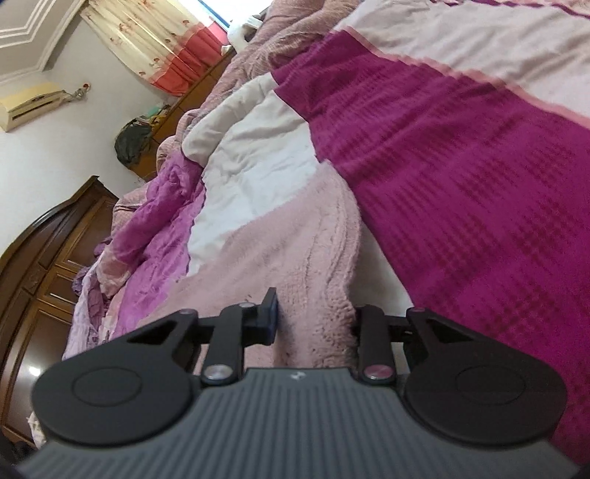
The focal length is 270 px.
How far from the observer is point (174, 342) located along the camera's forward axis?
0.216 ft

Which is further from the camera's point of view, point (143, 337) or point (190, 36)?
point (190, 36)

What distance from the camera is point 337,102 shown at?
37.0cm

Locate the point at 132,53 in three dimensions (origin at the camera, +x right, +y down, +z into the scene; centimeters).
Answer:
(-154.2, -161.7, 178.9)

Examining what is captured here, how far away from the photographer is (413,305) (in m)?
0.15

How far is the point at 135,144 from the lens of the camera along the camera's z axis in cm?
207.9

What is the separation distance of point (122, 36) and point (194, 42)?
799 mm

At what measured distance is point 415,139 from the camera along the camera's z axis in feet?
0.68

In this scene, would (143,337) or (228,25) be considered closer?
(143,337)

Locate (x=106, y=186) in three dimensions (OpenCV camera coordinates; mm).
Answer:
(-1572, -339, 1814)

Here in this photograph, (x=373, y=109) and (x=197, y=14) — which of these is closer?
(x=373, y=109)

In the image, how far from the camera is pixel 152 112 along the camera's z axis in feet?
7.17

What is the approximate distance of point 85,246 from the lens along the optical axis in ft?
4.19

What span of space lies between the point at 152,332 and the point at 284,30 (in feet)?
2.38

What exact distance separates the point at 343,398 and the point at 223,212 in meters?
0.42

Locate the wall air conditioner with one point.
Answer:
[26,105]

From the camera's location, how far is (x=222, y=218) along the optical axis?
424 mm
